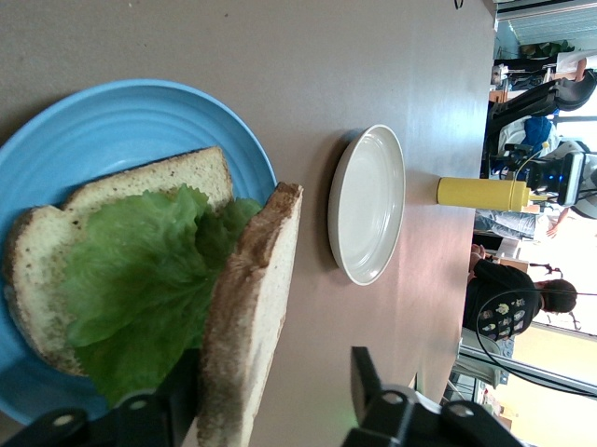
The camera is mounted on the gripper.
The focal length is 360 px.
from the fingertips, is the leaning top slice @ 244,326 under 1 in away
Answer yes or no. no
